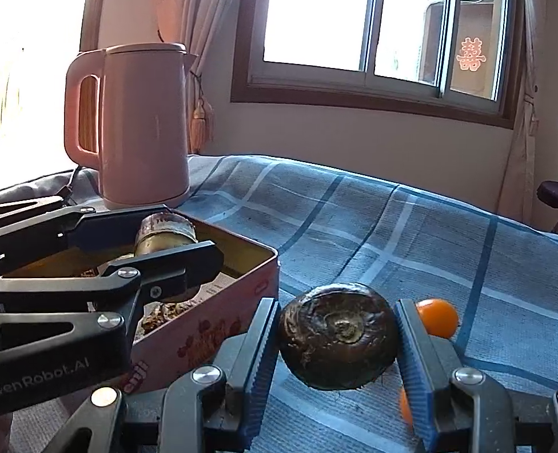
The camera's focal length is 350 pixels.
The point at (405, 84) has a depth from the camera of 1.51m.
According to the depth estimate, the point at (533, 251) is 0.31m from the camera.
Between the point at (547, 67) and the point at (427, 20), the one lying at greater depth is the point at (547, 67).
